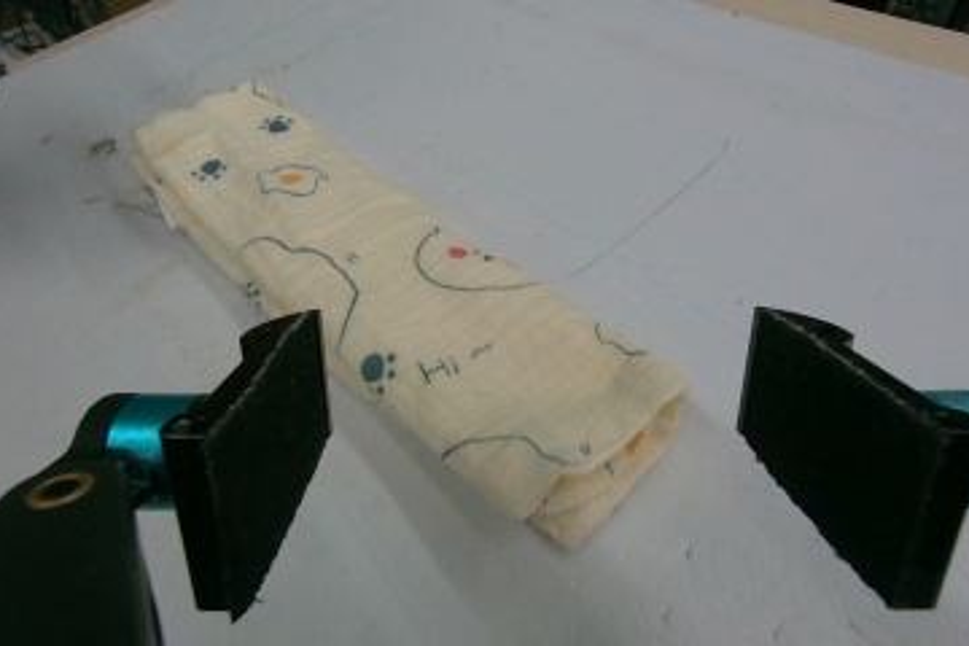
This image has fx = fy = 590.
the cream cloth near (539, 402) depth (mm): 180
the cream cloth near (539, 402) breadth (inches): 2.9
